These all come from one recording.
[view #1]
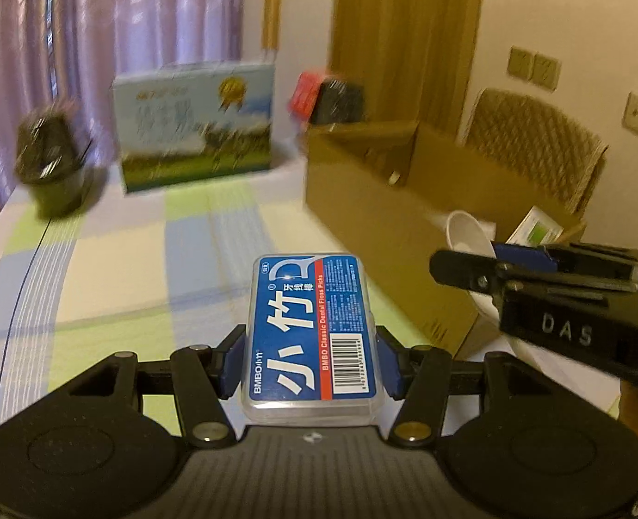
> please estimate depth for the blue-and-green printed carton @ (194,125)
Looks like 52 cm.
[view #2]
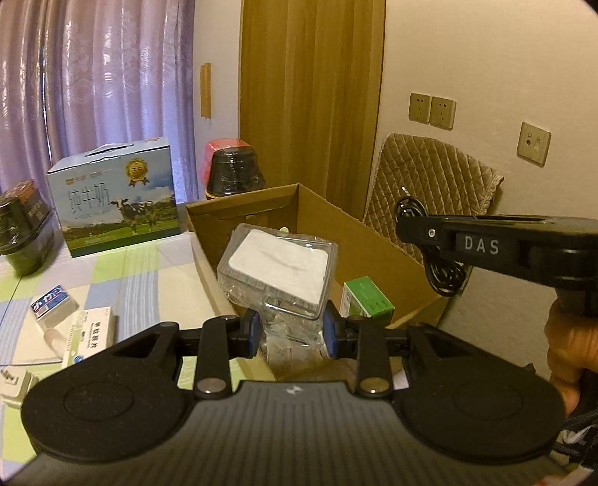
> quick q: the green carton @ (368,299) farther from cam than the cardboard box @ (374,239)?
Nope.
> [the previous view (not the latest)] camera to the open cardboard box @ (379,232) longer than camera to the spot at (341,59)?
Nope.
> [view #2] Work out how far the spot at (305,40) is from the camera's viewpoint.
About 66 cm from the camera.
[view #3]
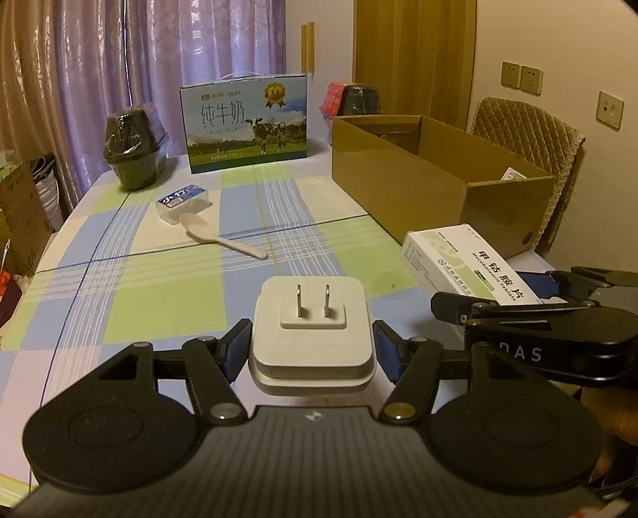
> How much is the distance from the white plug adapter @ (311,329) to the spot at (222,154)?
Around 59 cm, point to point.
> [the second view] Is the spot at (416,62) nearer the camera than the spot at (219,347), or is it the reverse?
The nearer one is the spot at (219,347).
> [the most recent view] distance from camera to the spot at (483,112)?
It's roughly 83 cm from the lens.
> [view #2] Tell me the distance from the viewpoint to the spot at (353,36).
Roughly 71 cm.
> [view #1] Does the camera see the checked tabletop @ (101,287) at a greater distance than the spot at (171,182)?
Nope.
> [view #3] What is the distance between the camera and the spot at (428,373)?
Roughly 8 cm.
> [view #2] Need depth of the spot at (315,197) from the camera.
I'd say 48 cm.
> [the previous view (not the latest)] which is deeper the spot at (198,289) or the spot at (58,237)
The spot at (58,237), by depth.
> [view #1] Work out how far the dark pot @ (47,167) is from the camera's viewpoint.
It's about 40 cm away.
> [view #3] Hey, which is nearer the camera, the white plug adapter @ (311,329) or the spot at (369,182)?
Pretty sure it's the white plug adapter @ (311,329).
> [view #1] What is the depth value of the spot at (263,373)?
The depth is 12 cm.
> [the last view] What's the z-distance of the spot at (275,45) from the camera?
Maybe 127 cm.
